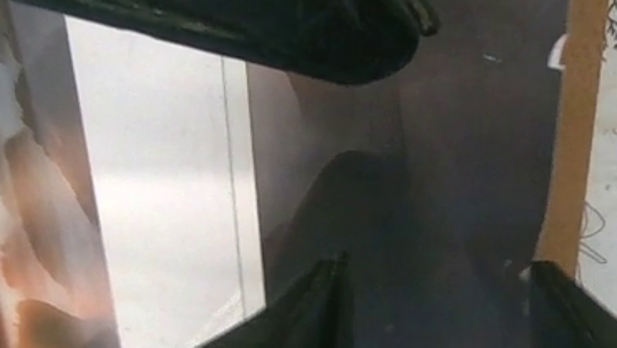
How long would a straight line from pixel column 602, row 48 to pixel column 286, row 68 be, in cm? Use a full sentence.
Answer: A straight line from pixel column 602, row 48 to pixel column 286, row 68 would be 9 centimeters long.
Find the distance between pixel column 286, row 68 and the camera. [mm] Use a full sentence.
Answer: Pixel column 286, row 68 has a depth from the camera of 88 millimeters.
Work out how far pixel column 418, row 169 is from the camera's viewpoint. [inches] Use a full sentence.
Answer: Measured from the camera, pixel column 418, row 169 is 7 inches away.
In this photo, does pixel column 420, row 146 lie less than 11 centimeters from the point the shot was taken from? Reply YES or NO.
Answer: NO
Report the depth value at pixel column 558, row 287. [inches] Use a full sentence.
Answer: The camera is separated from pixel column 558, row 287 by 5 inches.
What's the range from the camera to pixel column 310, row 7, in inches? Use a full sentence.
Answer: The depth of pixel column 310, row 7 is 3 inches.
